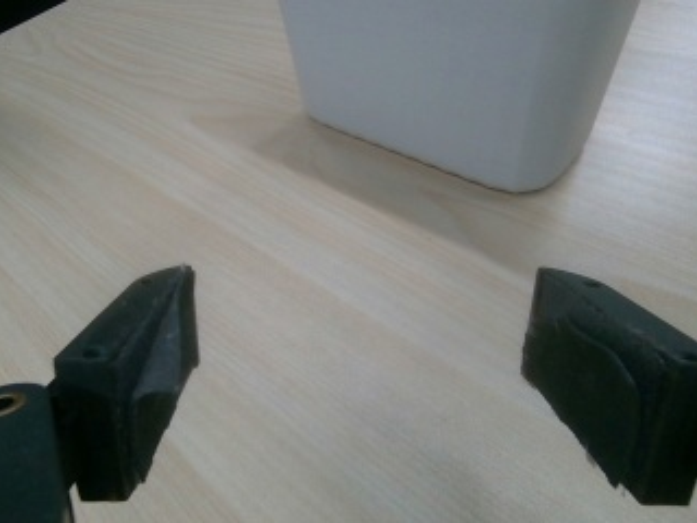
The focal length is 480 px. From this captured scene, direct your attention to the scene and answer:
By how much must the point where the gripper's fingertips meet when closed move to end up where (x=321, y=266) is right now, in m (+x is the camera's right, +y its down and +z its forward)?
(-0.013, -0.004, 0.090)

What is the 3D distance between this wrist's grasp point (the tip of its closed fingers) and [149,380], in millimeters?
53

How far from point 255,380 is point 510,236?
119mm

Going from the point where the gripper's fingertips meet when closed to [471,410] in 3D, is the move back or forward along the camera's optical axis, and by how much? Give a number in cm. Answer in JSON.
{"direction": "forward", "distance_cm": 4.6}

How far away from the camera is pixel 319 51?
0.222 metres

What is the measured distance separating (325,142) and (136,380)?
0.676ft

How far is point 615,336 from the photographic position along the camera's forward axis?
3.03 inches

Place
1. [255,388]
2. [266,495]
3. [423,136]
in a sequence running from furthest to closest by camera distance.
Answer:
1. [423,136]
2. [255,388]
3. [266,495]

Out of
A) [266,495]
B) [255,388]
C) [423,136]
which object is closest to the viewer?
[266,495]

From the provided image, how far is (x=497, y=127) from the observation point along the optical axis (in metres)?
0.191

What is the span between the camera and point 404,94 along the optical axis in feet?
0.681

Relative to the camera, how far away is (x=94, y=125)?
0.969ft

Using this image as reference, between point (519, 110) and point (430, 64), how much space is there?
0.126 feet

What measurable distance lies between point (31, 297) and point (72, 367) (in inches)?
7.25

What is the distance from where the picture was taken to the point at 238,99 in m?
0.294

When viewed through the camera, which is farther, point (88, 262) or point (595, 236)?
point (88, 262)

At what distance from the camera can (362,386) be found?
0.168m

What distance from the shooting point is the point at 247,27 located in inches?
14.11

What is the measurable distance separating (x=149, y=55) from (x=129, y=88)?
4.5cm

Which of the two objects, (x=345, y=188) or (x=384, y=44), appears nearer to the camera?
(x=384, y=44)

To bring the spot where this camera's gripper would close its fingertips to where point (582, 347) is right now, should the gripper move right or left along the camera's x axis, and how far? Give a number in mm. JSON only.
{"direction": "right", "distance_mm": 38}

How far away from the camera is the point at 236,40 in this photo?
0.346 metres

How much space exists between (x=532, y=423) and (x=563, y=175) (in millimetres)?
120

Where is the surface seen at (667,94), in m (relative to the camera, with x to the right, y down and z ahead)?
(0.163, -0.085, 0.252)

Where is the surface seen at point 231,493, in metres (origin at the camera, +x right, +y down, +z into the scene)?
(-0.037, 0.074, 0.149)

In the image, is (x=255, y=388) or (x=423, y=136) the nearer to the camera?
(x=255, y=388)

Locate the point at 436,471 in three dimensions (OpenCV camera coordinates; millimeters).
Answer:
(27, 65, 148)
